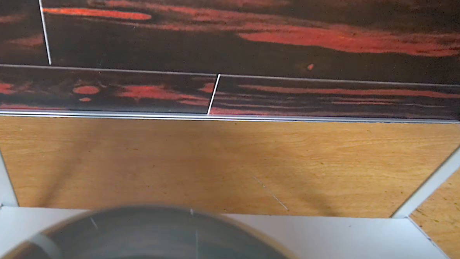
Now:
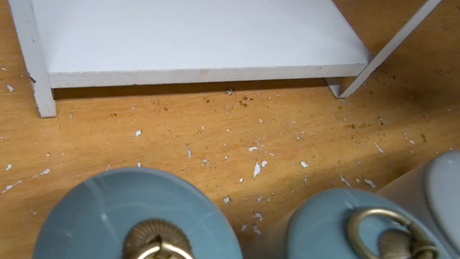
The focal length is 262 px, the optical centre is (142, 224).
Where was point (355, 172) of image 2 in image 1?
out of view
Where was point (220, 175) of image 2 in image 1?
out of view
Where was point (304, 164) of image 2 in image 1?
out of view
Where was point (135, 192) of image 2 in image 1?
moved
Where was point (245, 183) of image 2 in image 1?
out of view
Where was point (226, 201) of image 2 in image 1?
out of view
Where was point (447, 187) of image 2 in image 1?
out of view
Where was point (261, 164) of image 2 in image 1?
out of view
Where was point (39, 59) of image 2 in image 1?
out of view
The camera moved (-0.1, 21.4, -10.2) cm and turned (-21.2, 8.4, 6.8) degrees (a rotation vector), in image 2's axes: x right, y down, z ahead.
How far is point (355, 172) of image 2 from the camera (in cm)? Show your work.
Match in image 1: out of view, so can't triangulate
Depth by eye: about 22.9 cm
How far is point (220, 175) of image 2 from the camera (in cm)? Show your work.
Match in image 1: out of view, so can't triangulate
Depth by eye: about 20.7 cm
